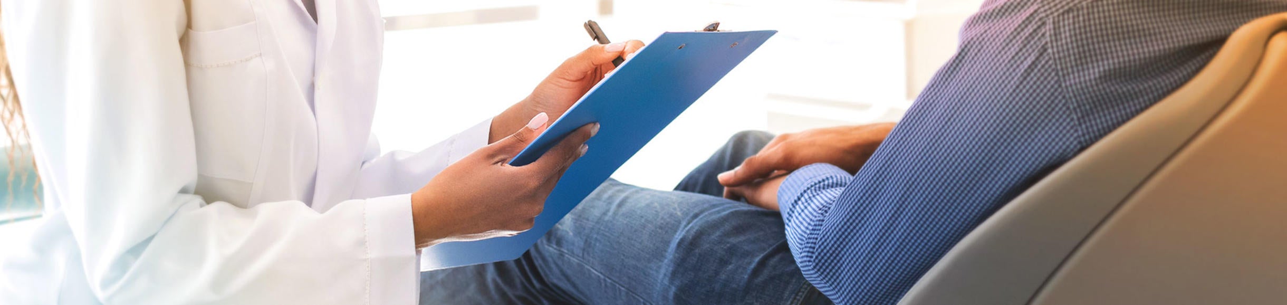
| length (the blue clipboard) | 11.8 inches |
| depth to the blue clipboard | 31.0 inches |
